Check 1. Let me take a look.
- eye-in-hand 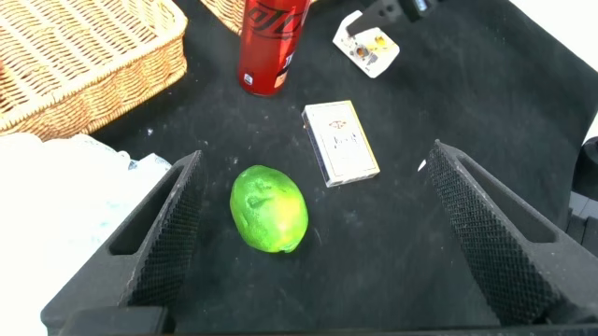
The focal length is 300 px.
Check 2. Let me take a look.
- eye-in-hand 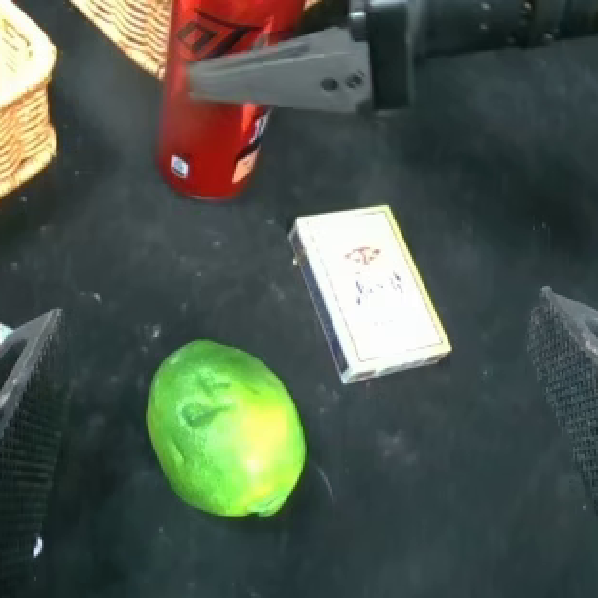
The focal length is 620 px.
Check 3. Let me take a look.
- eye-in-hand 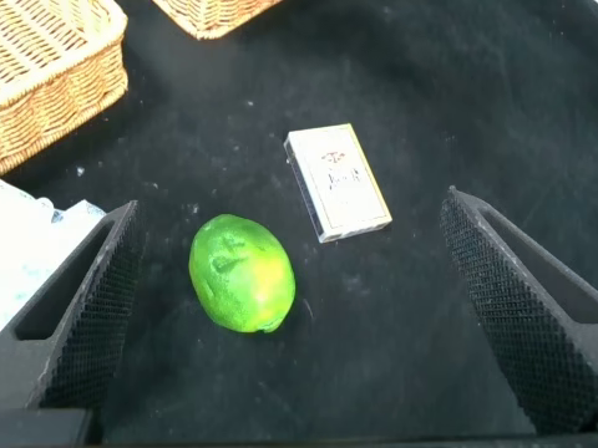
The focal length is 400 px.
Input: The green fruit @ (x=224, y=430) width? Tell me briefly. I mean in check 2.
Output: A gripper closing on the green fruit @ (x=224, y=430) needs an opening of about 66 millimeters.
